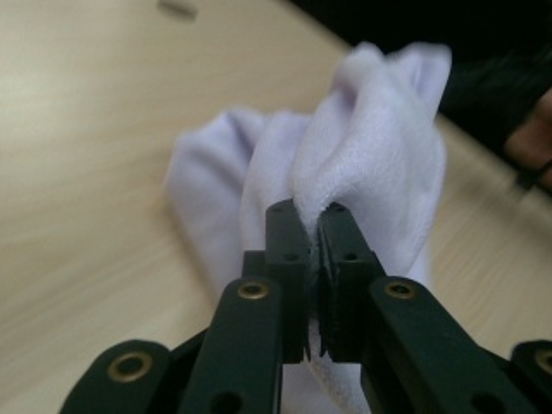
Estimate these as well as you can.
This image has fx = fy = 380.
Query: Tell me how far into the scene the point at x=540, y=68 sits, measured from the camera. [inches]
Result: Approximately 12.8 in.
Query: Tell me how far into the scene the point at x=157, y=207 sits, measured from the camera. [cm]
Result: Roughly 23.6 cm.
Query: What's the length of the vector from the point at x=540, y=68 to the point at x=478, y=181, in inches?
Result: 6.2 in or so.
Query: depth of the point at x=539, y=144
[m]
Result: 0.351 m or so.
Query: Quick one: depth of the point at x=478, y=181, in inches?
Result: Maybe 17.8 in.
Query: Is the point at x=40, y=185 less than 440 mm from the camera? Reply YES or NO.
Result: YES
